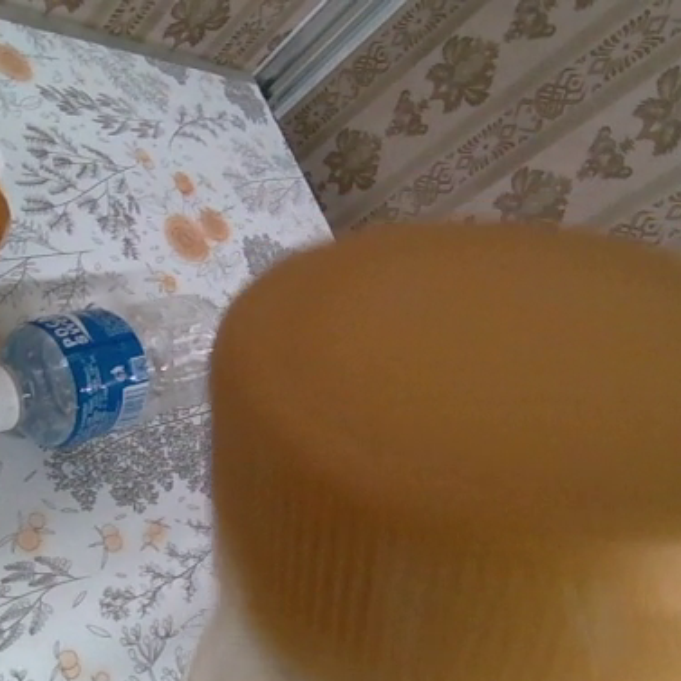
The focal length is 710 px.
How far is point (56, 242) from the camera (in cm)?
42.9
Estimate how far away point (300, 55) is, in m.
0.716
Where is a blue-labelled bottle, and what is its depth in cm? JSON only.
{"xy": [82, 374], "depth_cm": 32.1}
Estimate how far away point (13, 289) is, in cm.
39.1
